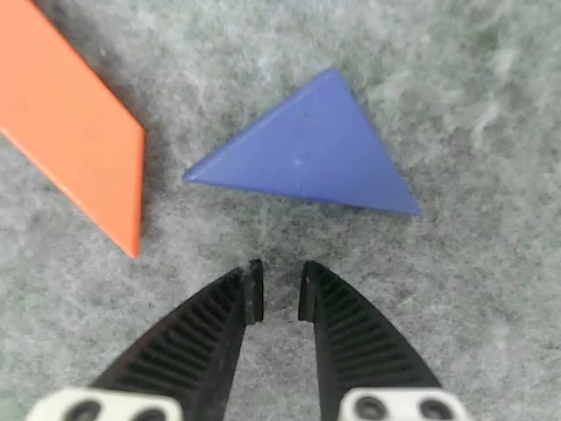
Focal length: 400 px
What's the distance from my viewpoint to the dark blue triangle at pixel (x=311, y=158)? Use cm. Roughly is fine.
I'd estimate 10 cm.
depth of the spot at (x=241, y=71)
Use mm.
107 mm, roughly.
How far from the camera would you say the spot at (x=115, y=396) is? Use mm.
71 mm or so.
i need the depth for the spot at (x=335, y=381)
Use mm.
Estimated at 81 mm.
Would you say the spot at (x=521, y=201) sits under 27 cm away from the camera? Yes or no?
yes
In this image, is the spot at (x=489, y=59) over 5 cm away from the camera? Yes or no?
yes
